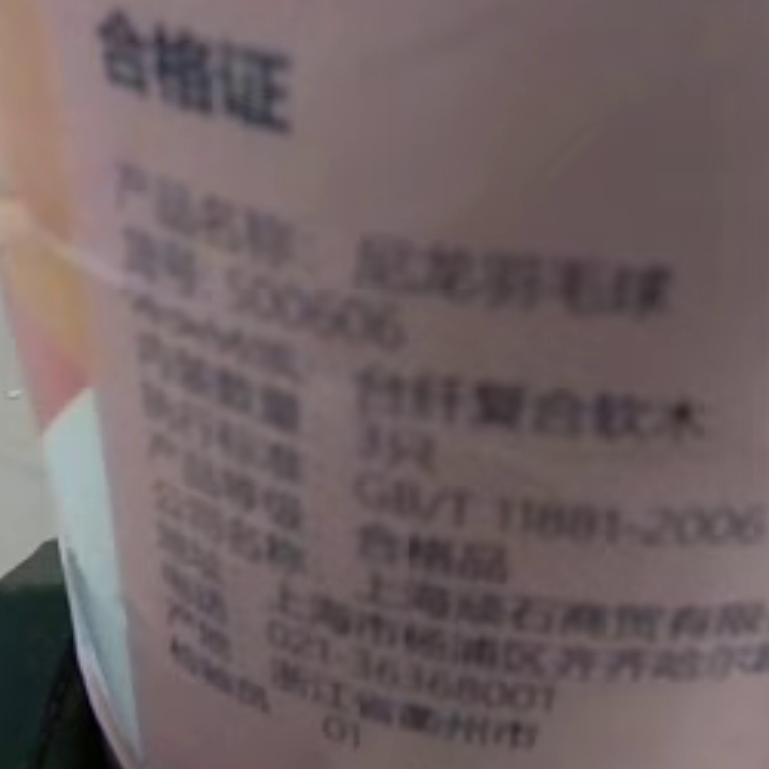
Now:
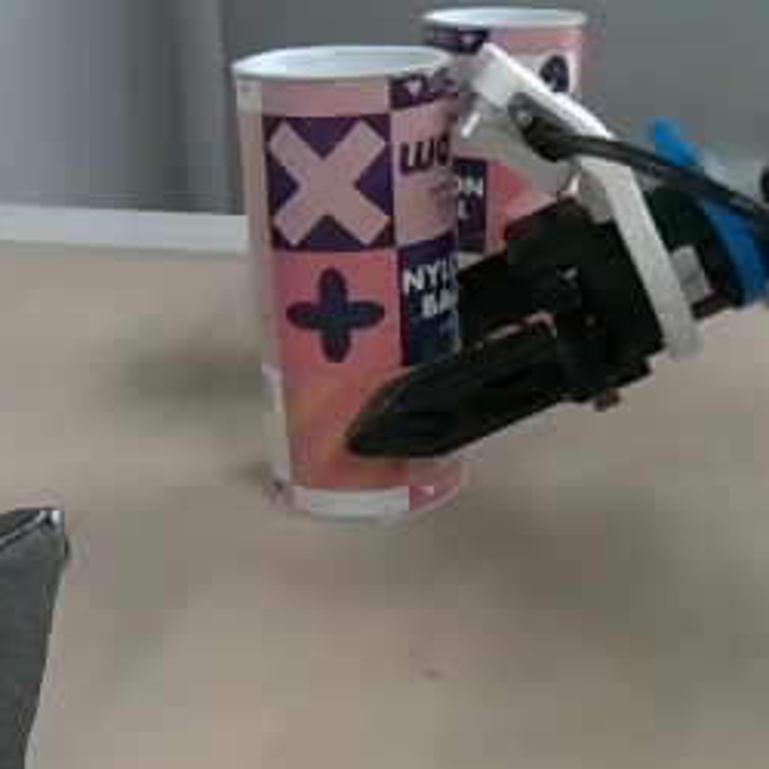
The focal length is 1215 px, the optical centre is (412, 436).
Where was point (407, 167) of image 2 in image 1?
out of view
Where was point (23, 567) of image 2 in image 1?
on the gripper
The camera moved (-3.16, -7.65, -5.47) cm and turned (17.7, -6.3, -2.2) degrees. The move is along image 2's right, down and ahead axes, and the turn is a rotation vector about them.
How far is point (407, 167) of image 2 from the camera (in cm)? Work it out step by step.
Match in image 1: out of view, so can't triangulate
Estimated depth: about 37.3 cm
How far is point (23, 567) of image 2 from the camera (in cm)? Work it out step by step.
Match in image 1: it moves with the camera, so can't triangulate
Estimated depth: about 9.2 cm
